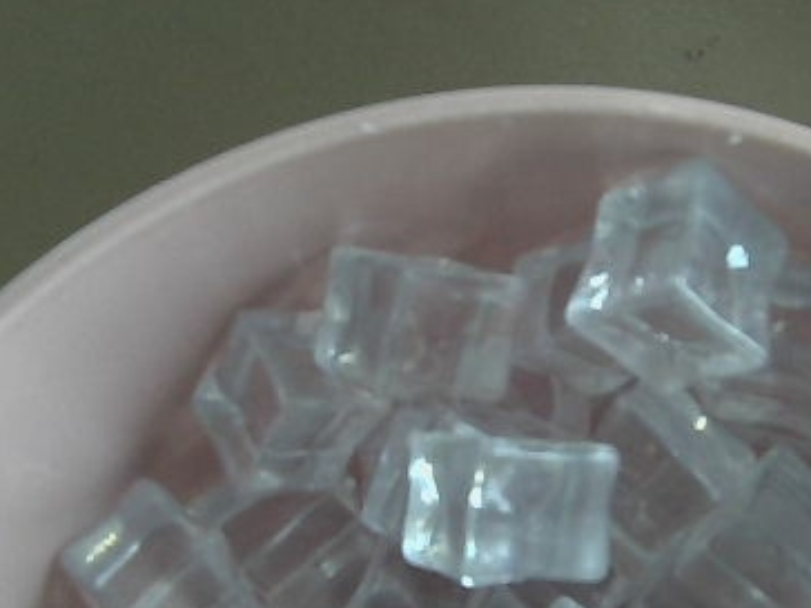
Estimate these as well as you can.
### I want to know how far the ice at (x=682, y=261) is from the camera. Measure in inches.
5.5 inches from the camera.

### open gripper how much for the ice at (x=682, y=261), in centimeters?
Probably around 2.6 centimeters.

